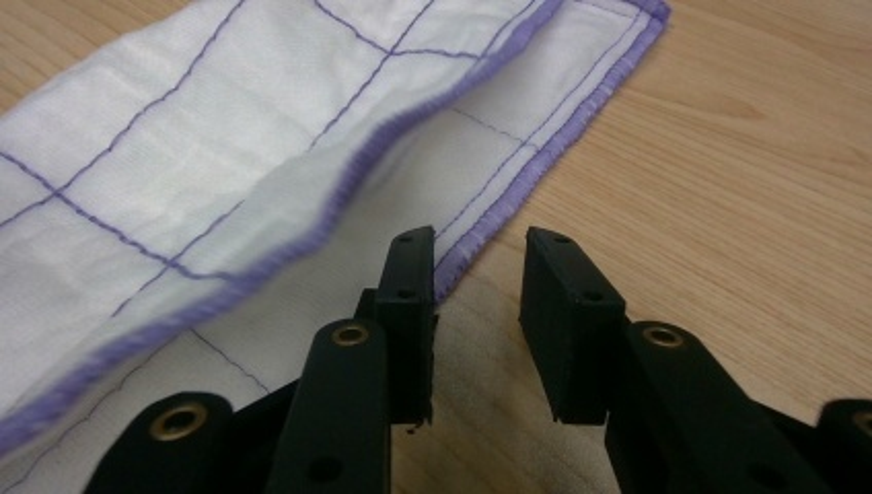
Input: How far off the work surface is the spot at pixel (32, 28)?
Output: 0.0 cm
